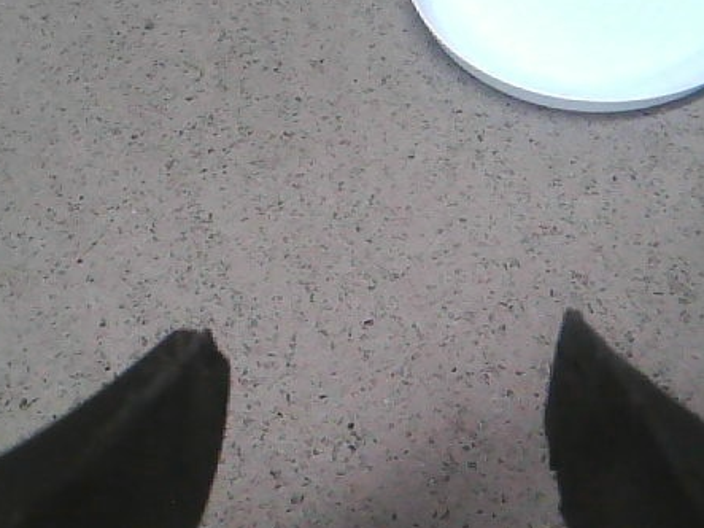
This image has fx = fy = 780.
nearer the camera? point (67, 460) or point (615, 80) point (67, 460)
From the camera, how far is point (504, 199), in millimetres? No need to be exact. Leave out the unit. 335
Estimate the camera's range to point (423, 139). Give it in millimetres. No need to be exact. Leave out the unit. 353
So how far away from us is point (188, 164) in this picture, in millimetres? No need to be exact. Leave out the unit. 359
